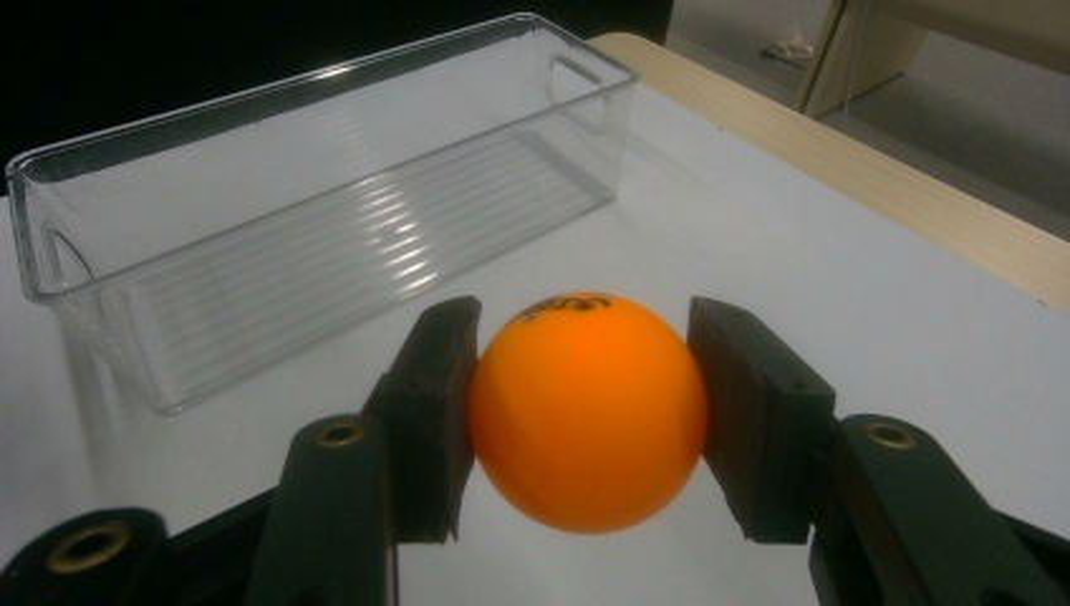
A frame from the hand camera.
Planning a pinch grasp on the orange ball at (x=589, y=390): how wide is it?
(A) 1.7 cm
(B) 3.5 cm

(B) 3.5 cm

